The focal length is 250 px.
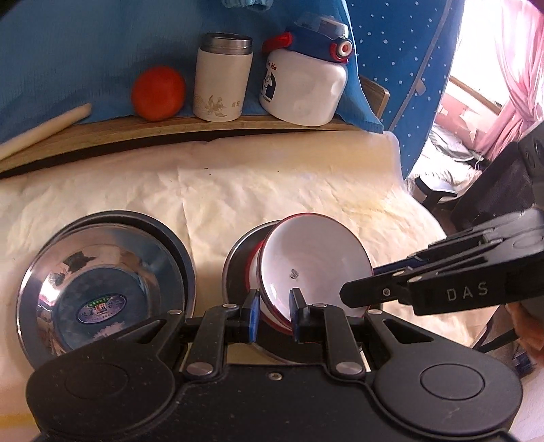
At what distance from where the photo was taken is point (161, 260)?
0.659ft

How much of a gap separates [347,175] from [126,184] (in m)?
0.32

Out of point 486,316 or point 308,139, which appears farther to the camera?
point 308,139

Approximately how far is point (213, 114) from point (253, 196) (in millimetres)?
115

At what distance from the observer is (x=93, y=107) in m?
0.25

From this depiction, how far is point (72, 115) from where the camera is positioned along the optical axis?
0.23m

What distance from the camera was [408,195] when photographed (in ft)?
1.28

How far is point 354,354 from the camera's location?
65 mm

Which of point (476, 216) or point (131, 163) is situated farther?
point (476, 216)

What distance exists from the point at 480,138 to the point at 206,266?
2517mm

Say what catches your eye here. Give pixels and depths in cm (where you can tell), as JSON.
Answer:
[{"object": "pale rolling pin", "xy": [44, 128]}, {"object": "white flask", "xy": [223, 80], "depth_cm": 25.1}, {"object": "dark round dish", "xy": [238, 258], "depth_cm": 17.9}, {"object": "white bowl", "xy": [313, 262], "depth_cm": 18.9}, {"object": "wooden ledge", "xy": [204, 126], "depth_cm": 29.2}, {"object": "blue lid", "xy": [315, 43], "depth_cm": 23.8}]

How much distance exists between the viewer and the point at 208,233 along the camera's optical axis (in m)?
0.26

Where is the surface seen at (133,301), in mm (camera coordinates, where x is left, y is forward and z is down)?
(120, 186, 56)

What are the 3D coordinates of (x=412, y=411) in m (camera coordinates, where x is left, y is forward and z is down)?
(-0.031, 0.040, 0.039)

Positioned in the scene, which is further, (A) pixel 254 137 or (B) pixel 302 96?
(A) pixel 254 137

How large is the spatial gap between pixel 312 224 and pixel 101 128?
0.933ft

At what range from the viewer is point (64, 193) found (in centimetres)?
24.5

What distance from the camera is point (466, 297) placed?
8.6 cm
